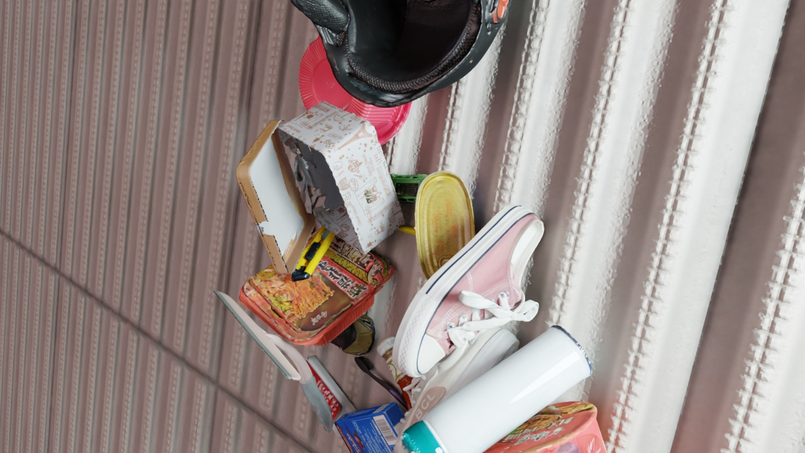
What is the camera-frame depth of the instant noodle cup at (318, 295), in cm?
84.2
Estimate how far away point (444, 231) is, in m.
0.708
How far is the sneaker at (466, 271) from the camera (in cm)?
64.9
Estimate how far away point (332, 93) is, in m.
0.780
